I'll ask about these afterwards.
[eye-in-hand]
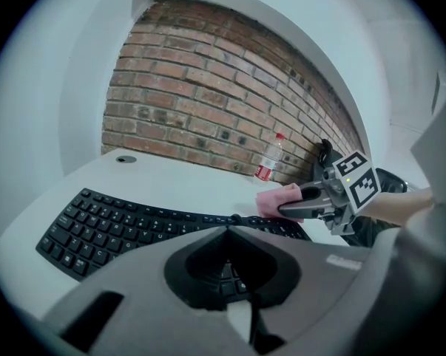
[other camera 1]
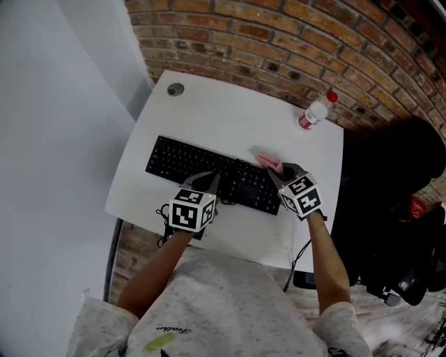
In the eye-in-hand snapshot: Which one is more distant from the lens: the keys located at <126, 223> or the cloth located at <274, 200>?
The cloth, I'd say.
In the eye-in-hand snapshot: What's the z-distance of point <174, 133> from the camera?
That's 0.383 m.
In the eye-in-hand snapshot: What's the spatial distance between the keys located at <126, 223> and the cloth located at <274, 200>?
Roughly 0.250 m.
